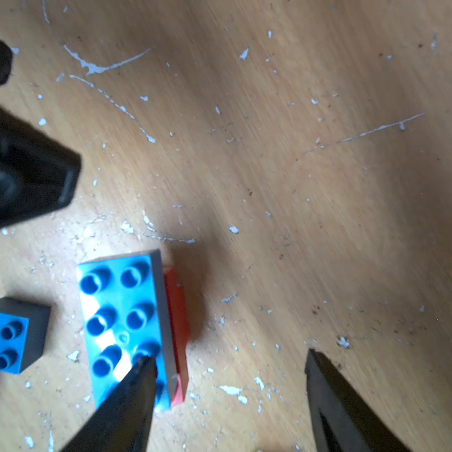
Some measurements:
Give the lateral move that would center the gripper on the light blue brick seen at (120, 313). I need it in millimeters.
46 left
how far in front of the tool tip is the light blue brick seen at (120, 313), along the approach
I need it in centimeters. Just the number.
2.1
